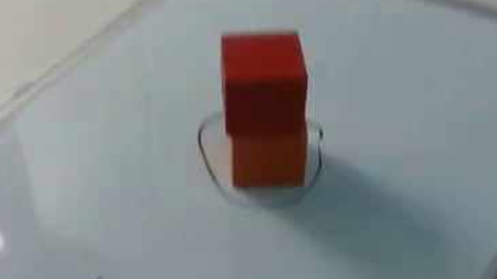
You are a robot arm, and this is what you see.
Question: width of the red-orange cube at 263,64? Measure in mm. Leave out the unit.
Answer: 50

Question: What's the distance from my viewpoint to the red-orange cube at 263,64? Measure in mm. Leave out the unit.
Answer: 503

